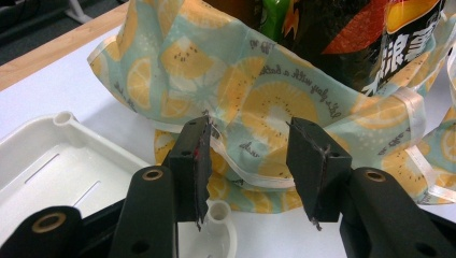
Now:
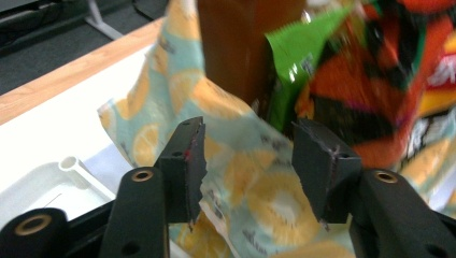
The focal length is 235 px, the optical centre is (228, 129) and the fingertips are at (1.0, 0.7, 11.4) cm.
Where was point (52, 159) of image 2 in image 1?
[45, 115]
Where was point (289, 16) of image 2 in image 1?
out of view
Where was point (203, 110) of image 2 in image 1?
[193, 22]
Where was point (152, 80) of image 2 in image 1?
[140, 12]
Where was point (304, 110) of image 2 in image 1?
[291, 24]
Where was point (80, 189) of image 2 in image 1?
[77, 148]
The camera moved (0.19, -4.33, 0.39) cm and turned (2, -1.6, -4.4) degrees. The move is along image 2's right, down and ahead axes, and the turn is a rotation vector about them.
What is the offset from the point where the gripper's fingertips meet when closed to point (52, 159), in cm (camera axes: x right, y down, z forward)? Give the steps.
Same point in image 1: (45, 115)
Lens distortion: small
Corrected for the turn = (45, 115) rotated by (-2, 1.6, 4.4) degrees = (57, 110)
Parallax in y = 110 - 159 = -49 px
Pixels from centre = 110 - 129 = -19 px
Depth = (focal length * move down - pixels from centre * move ahead) / parallax = (235 * (-4.33) - (-19) * 0.39) / (-49) = (-1017.55 - (-7.41)) / (-49) = -1010.14 / (-49) = 20.6 cm
Right of the camera ≈ -15.6 cm
Down from the camera ≈ 2.7 cm
Offset = (right, down, depth) - fingertips = (-15.6, 2.7, 20.6) - (1.0, 0.7, 11.4) = (-16.6, 2.0, 9.2) cm
If I closed now, would that point be between the fingertips? no
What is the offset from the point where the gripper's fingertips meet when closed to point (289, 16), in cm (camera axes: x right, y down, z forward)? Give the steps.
Same point in image 1: out of view, so can't triangulate
Estimated depth ≈ 14.4 cm
Right of the camera = (x - centre x) * depth / focal length = (289 - 228) * 14.4 / 235 = 3.7 cm
Down from the camera = (y - centre y) * depth / focal length = (16 - 129) * 14.4 / 235 = -6.9 cm
Offset = (right, down, depth) - fingertips = (3.7, -6.9, 14.4) - (1.0, 0.7, 11.4) = (2.7, -7.6, 3.0) cm
If I closed now, would that point be between the fingertips? no
